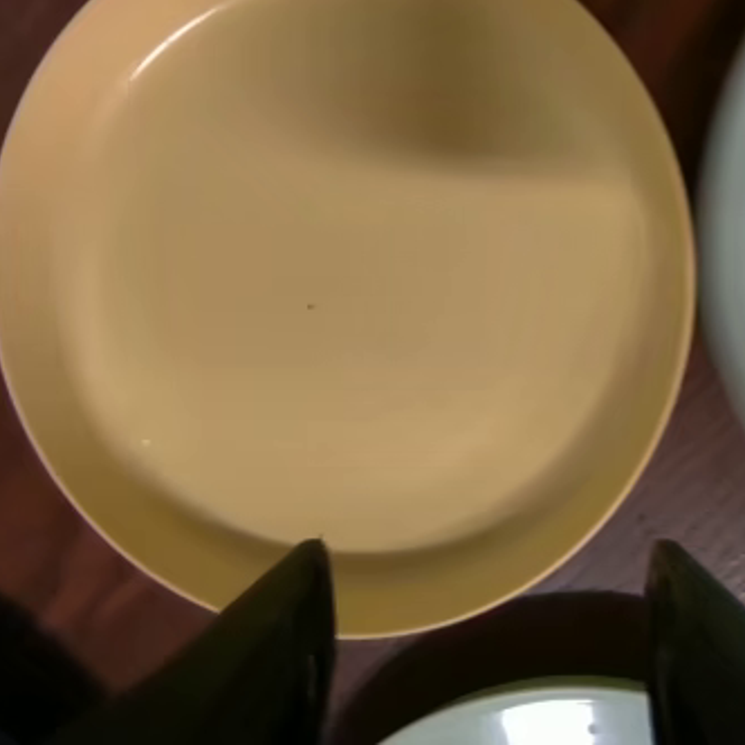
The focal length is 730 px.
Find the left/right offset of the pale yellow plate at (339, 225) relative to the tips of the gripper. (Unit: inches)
1.5 inches to the left, more or less.
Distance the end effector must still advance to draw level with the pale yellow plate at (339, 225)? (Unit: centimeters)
Something like 11.5 centimeters.
